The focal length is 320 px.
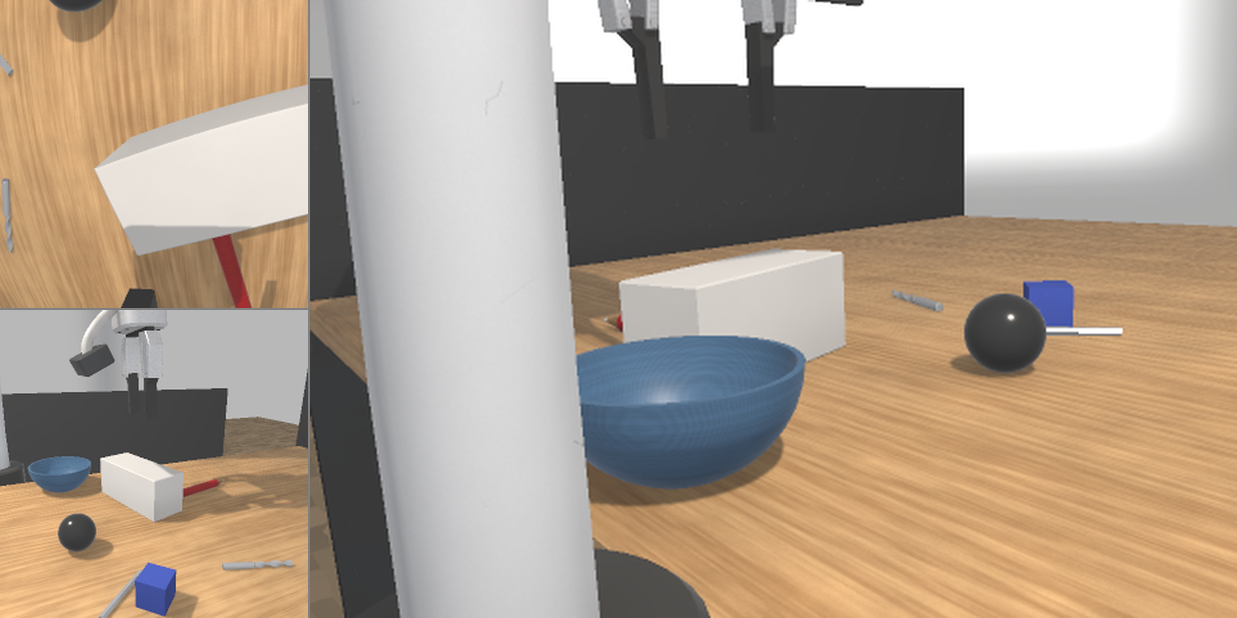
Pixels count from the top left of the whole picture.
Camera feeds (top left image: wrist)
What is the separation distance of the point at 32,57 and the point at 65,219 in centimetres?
12.8

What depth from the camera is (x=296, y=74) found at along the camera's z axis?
17.5cm

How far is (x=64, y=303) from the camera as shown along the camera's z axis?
0.291 m

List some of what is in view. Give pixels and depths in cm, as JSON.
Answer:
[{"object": "block", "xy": [245, 165], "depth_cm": 13.9}, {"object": "marker", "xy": [234, 279], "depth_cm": 21.5}]

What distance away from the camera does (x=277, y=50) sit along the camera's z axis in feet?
0.570

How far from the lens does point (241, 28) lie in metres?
0.176

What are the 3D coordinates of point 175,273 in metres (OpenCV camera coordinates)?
(0.015, 0.096, 0.243)

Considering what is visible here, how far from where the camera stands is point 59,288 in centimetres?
28.4

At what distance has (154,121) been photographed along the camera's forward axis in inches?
8.19

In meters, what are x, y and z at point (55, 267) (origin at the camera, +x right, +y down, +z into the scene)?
(-0.096, 0.098, 0.275)

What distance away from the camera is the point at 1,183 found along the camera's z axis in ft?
0.823

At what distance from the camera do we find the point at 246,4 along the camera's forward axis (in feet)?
0.559
